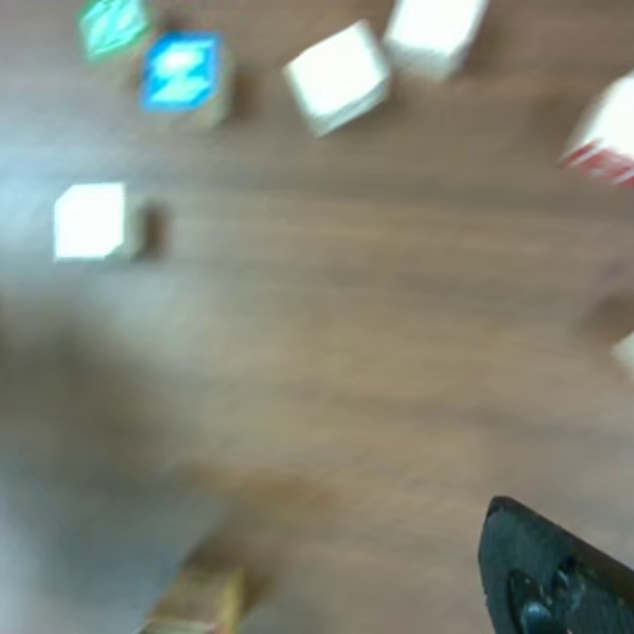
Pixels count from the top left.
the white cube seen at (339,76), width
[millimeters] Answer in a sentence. The physical width of the white cube seen at (339,76) comes out to 36 mm.
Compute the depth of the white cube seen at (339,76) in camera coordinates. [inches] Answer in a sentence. From the lens, the white cube seen at (339,76) is about 10.1 in away.
